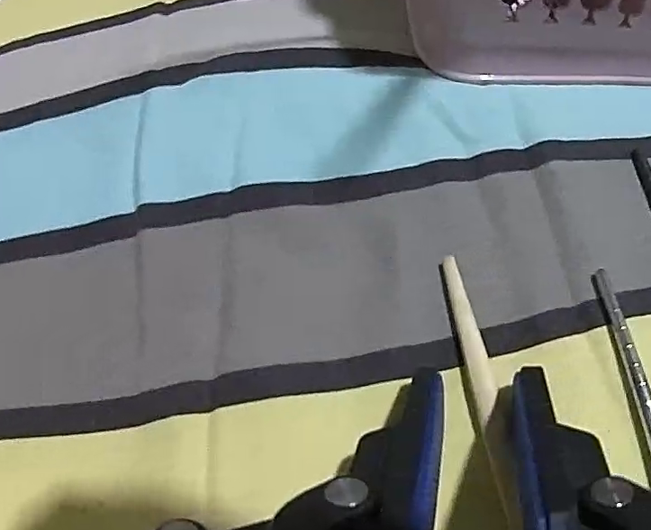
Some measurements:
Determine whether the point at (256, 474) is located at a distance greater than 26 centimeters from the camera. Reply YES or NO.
NO

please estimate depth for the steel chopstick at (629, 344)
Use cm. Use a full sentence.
Measured from the camera, the steel chopstick at (629, 344) is 12.2 centimeters away.

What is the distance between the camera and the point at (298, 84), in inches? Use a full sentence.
From the lens, the point at (298, 84) is about 6.8 inches away.

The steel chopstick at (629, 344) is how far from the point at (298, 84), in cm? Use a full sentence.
Measured point to point, the point at (298, 84) and the steel chopstick at (629, 344) are 12.6 centimeters apart.

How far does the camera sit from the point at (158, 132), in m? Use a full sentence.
The point at (158, 132) is at a depth of 0.166 meters.

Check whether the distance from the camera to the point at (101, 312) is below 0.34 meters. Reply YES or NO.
YES

